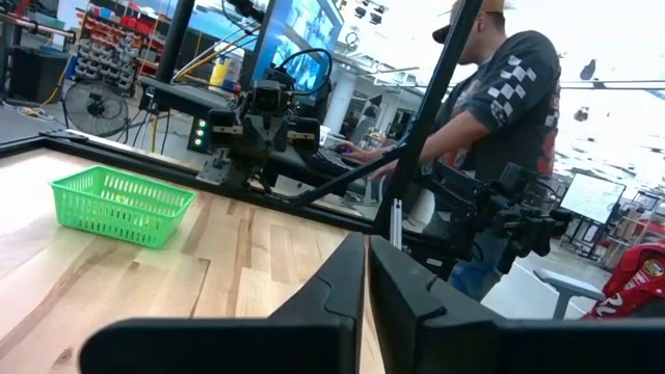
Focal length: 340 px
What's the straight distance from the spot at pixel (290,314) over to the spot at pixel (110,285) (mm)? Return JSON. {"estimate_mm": 361}
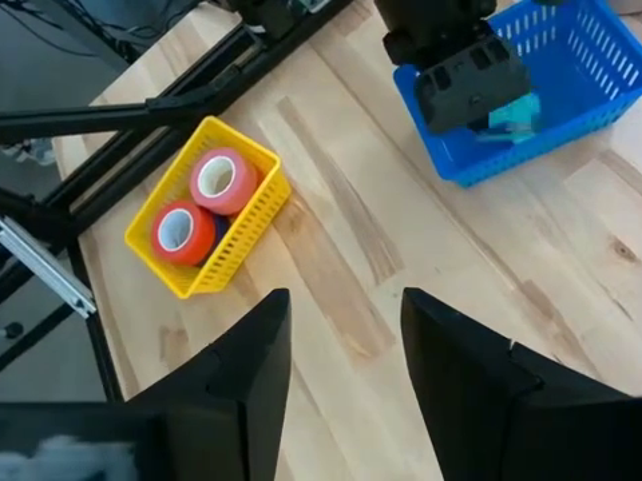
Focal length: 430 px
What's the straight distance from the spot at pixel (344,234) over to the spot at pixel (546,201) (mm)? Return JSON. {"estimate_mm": 168}
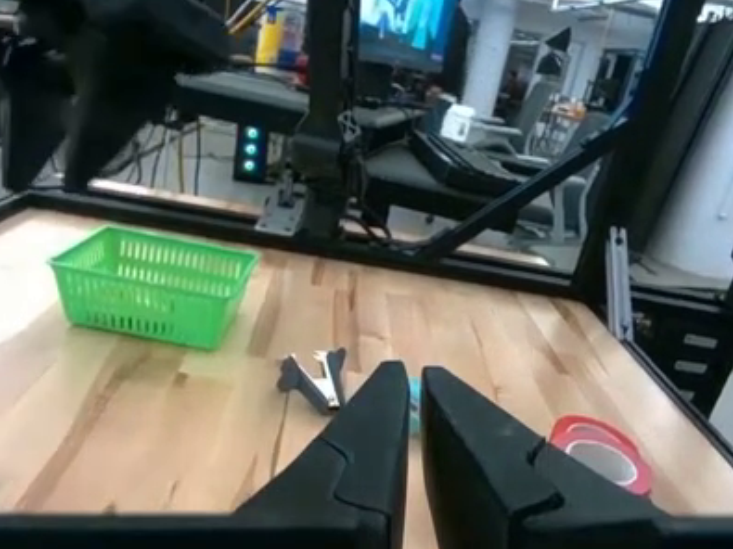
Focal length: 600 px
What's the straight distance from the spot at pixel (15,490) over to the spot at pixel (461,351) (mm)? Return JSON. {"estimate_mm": 358}
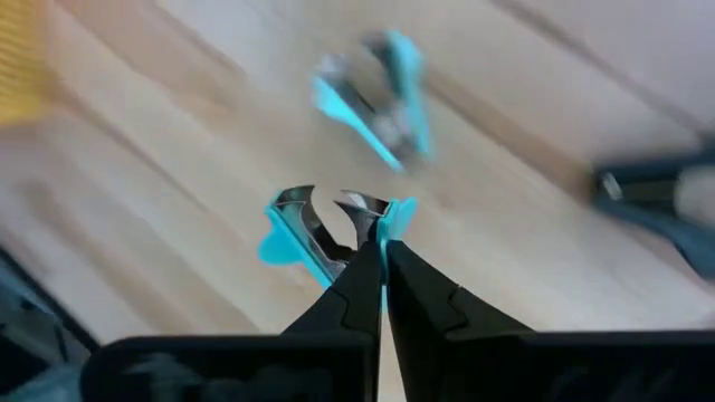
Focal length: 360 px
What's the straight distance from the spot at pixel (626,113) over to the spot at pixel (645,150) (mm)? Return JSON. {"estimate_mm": 16}
